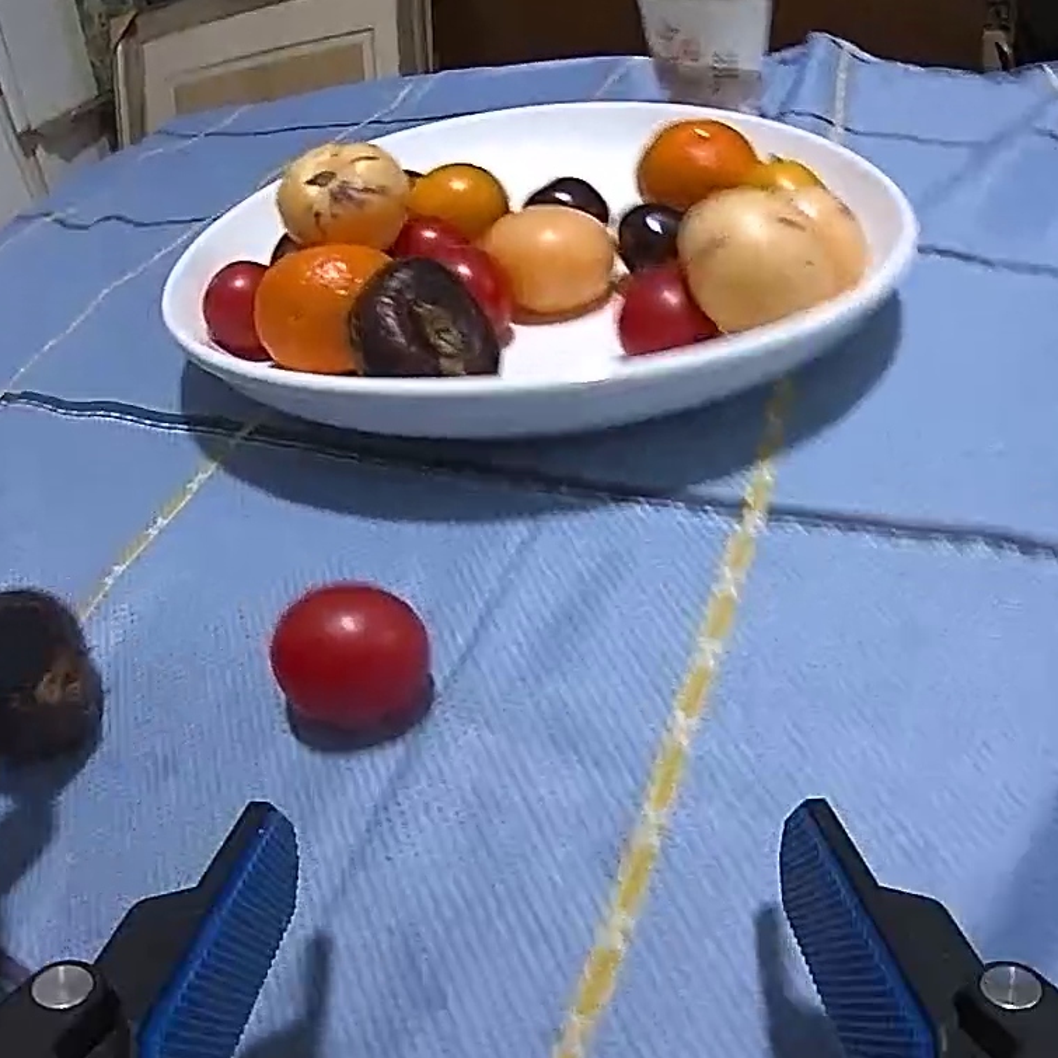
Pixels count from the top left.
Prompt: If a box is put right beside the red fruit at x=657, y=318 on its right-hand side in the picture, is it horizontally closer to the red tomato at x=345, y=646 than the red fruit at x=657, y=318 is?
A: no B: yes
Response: A

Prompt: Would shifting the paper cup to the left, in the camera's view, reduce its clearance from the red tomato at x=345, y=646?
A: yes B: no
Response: A

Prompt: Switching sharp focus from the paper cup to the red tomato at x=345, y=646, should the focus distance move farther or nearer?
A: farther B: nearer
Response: B

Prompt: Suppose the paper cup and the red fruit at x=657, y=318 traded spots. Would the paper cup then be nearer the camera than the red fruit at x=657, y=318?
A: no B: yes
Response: B

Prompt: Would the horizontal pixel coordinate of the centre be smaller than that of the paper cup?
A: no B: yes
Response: B

